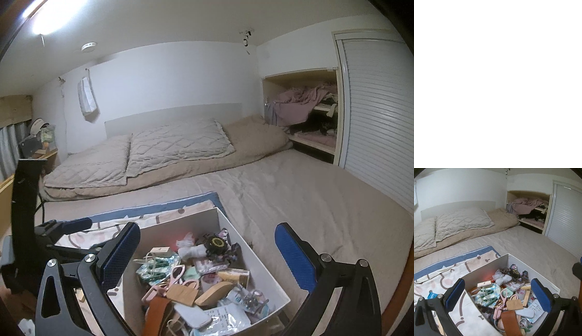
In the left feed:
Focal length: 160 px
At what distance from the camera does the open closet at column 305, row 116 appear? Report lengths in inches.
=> I'd say 35.0in.
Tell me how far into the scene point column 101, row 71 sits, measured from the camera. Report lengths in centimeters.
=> Depth: 83.4cm.
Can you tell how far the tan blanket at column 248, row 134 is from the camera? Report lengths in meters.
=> The tan blanket at column 248, row 134 sits about 1.139m away.
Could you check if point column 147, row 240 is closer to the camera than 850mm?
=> Yep
